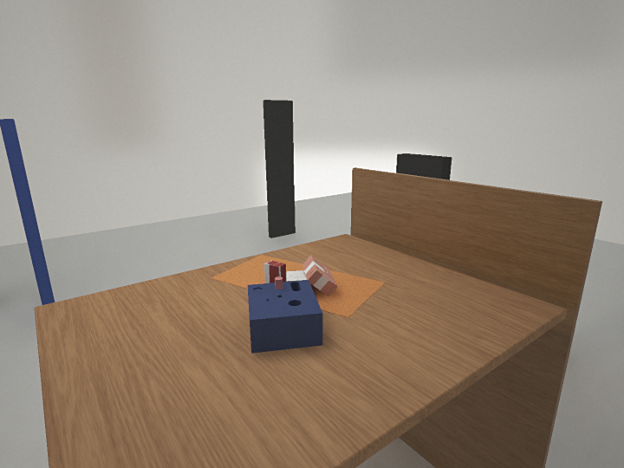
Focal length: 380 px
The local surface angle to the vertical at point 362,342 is 90°.
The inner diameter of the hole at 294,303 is 3.0 centimetres.
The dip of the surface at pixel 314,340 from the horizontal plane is 90°.
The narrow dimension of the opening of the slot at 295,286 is 2.2 centimetres.
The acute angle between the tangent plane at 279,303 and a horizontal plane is 0°.
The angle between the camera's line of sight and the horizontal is 17°.
